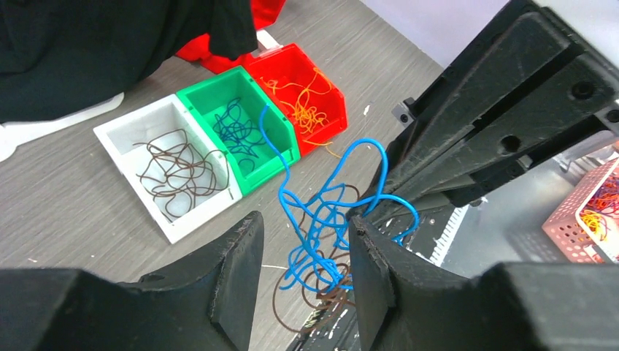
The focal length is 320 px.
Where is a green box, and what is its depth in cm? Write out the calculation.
Pixel: (209, 96)
Opposite edges: (213, 77), (276, 173)
Size in the image = √((276 - 213)² + (173 - 77)²) = 115 px
True size ≈ 18.1 cm
Depth = focal length · true size / size in the image = 320 · 18.1 / 115 = 50.4 cm
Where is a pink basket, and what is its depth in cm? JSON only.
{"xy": [563, 227], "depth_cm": 61.9}
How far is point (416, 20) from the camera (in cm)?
78.0
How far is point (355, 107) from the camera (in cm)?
66.1
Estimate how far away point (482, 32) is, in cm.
15.3
